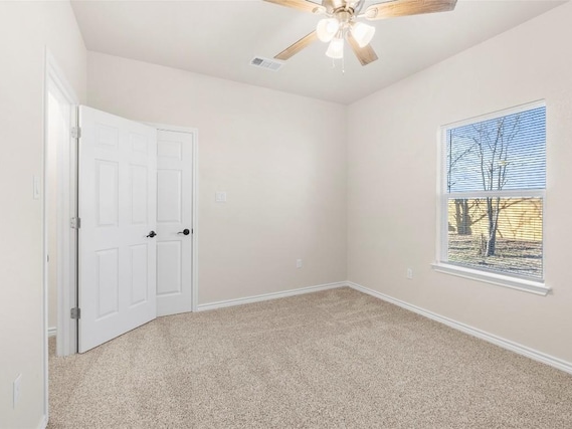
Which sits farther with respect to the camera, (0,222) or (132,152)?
(132,152)

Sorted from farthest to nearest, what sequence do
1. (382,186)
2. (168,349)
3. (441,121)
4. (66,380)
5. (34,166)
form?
(382,186)
(441,121)
(168,349)
(66,380)
(34,166)

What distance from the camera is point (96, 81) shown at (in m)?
2.91

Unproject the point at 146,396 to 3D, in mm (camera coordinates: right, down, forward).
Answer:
(-891, 1160, 1884)

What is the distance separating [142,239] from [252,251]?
1326 millimetres

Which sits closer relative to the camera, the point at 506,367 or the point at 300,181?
the point at 506,367

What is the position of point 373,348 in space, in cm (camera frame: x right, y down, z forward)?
(74, 114, 256)

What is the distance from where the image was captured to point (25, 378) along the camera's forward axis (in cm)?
140

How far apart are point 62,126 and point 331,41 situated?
2153 millimetres

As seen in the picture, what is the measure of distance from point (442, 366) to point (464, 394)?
0.33 m

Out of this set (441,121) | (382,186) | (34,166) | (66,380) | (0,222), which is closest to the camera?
(0,222)

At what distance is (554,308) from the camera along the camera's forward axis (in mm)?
2324

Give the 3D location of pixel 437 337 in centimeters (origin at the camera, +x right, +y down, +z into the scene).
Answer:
(140, 113, 279)

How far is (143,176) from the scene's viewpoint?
2912 mm

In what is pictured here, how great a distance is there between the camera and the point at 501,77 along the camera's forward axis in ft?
8.62

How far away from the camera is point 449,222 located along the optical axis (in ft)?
10.5

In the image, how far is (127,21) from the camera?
2419 mm

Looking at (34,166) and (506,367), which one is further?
(506,367)

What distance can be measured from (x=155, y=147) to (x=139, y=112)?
42cm

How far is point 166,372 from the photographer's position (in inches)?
84.7

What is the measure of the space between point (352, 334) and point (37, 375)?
7.69 ft

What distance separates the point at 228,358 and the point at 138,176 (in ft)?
6.13

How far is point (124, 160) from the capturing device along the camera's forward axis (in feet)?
8.99
